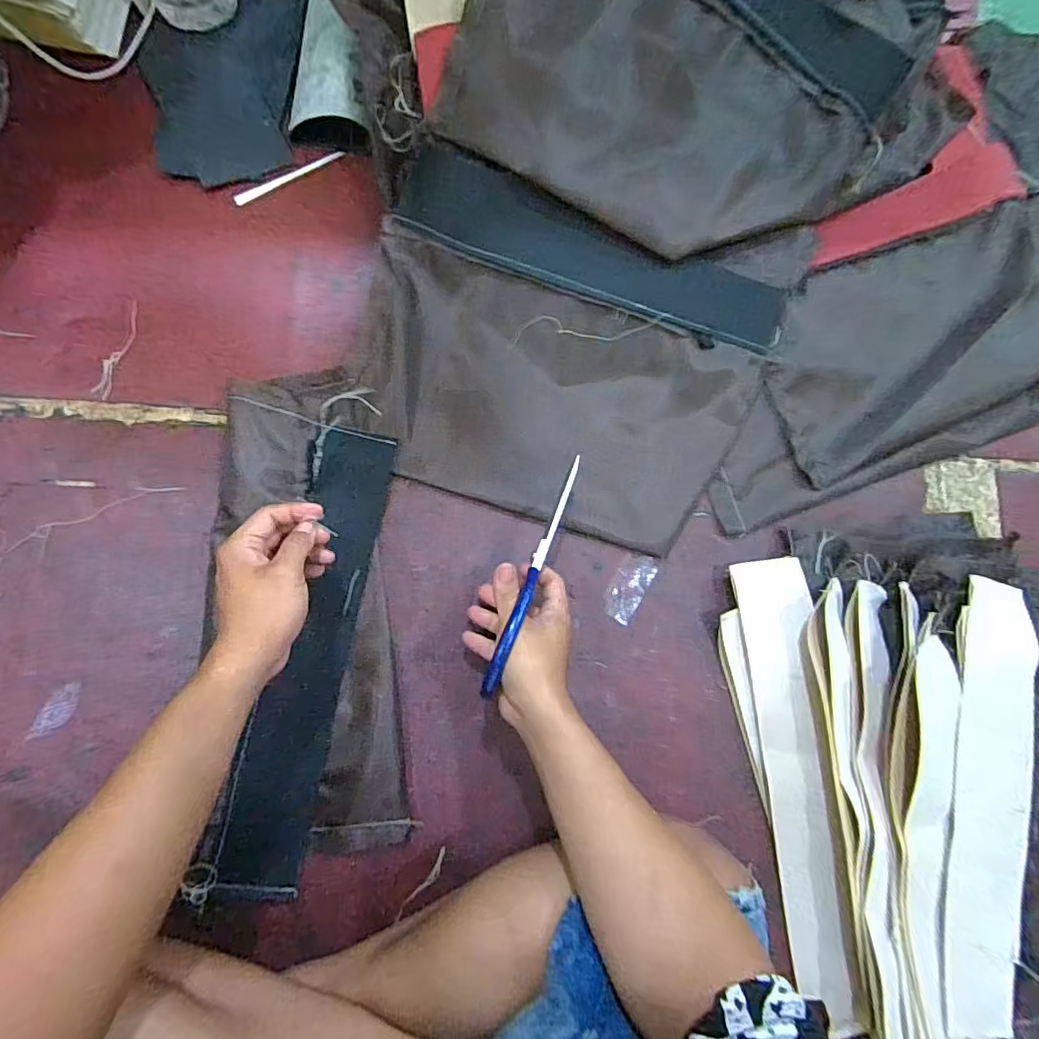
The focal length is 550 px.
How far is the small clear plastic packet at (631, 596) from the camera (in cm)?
55.3
